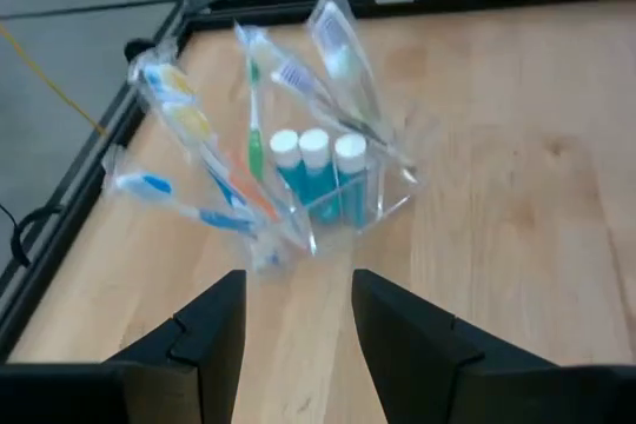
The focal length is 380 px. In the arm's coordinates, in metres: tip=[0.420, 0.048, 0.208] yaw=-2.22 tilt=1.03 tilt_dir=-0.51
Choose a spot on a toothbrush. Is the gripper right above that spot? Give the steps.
Toothbrush: pixel (143, 184)
Spot straight below the gripper: (344, 417)
Gap right in the picture ≈ -0.082 m
Gap up in the picture ≈ 0.083 m
Picture right, in the arm's axes = (cos(yaw), sin(yaw)) = (cos(-2.22), sin(-2.22)) = (-0.605, -0.797)
Picture up, in the arm's axes = (-sin(yaw), cos(yaw)) = (0.797, -0.605)
Move = gap right × picture right + gap up × picture up = -0.082 × (-0.605, -0.797) + 0.083 × (0.797, -0.605) = (0.116, 0.015) m
Target = tip + move = (0.420, 0.048) + (0.116, 0.015) = (0.536, 0.063) m
Length of the move = √(0.116² + 0.015²) = 0.117 m
Lined up (within 0.02 m)? 0.117 ≥ 0.02, so no
